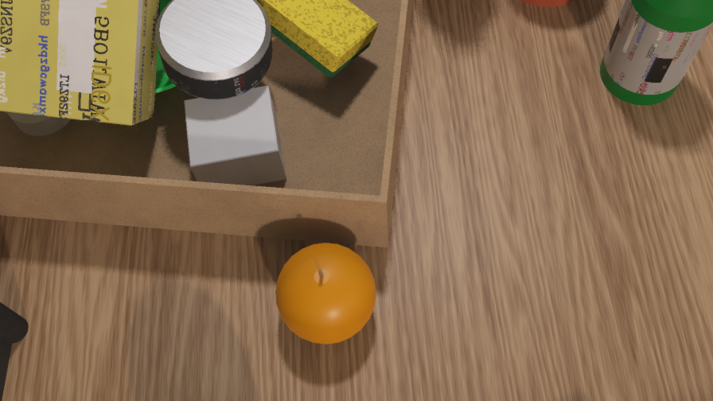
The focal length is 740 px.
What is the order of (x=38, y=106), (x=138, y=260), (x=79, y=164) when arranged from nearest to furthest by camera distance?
(x=38, y=106) < (x=138, y=260) < (x=79, y=164)

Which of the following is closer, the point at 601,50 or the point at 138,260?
the point at 138,260

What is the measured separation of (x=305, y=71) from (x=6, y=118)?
0.253 meters

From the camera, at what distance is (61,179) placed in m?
0.512

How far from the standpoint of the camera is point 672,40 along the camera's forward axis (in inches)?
20.76

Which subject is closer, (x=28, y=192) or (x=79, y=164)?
(x=28, y=192)

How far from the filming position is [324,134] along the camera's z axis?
59.8cm

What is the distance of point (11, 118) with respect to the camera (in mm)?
598

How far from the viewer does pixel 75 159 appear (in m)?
0.600

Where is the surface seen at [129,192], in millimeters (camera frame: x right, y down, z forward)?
(-158, -6, 518)

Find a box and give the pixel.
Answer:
(235, 139)

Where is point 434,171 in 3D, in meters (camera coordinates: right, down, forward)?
(0.061, -0.023, 0.581)

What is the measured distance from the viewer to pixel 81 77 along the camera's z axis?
1.700 ft

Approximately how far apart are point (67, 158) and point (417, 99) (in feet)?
0.947

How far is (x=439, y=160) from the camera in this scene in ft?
1.921

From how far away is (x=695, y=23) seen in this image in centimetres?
51.1

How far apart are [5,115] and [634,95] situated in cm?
51.7

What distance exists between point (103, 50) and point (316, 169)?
0.586 feet

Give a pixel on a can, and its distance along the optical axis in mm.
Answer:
[214,46], 540 mm
